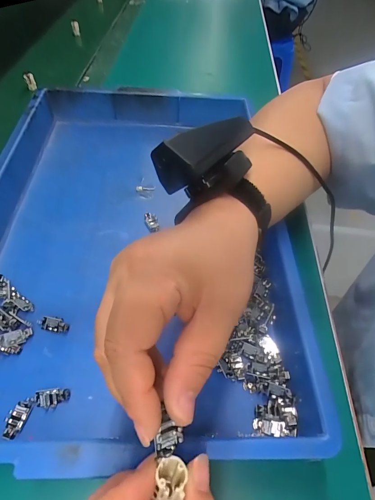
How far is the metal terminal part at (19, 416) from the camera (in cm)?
22.1
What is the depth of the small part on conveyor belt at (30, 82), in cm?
52.0
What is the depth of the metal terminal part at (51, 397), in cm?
22.9
